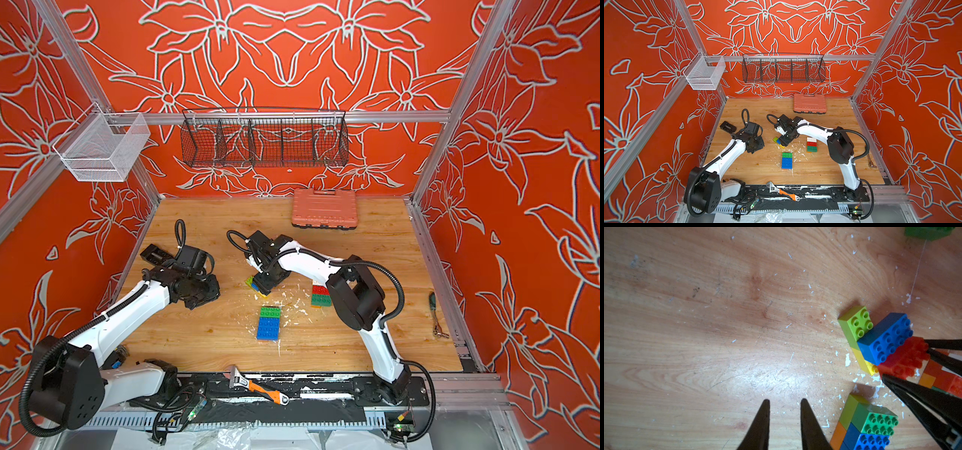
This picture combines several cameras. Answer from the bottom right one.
[INFO] required lateral move for the yellow brick at pixel 865,364: Right
[INFO] the yellow brick at pixel 865,364 distance along gripper axis: 82 mm
